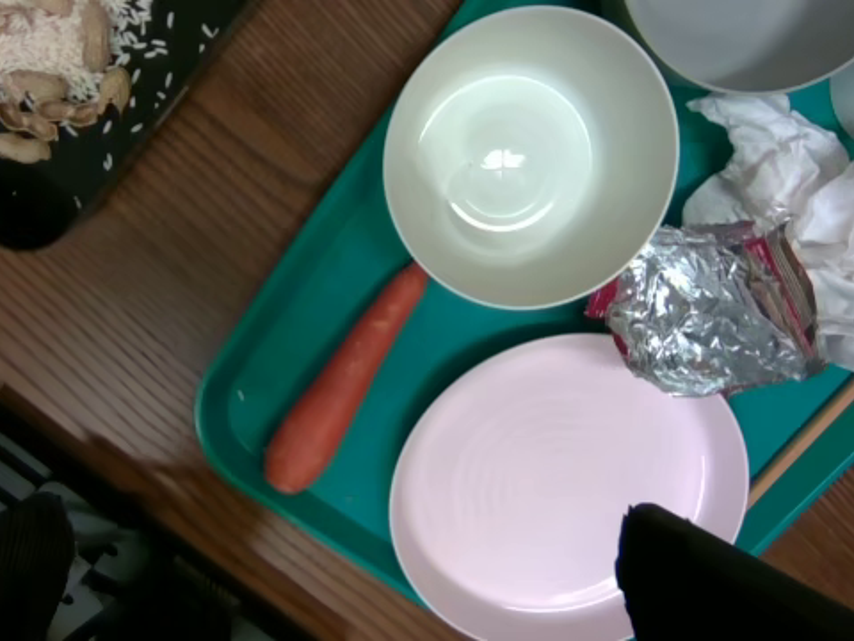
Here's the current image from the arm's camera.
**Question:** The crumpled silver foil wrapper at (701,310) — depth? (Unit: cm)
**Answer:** 25.1

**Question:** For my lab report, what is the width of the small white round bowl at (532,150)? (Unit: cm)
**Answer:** 11.9

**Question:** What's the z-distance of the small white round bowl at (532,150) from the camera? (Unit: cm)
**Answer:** 27.3

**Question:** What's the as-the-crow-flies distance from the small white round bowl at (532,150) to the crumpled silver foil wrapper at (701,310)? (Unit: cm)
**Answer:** 10.4

